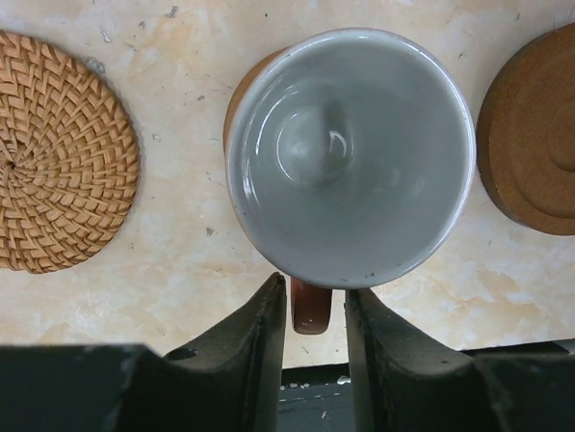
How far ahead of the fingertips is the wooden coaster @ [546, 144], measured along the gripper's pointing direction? Around 8.1 centimetres forward.
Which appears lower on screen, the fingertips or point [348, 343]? Point [348, 343] is lower in the image.
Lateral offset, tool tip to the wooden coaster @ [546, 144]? Maybe 12.1 centimetres to the right.
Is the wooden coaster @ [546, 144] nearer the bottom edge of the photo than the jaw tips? No.
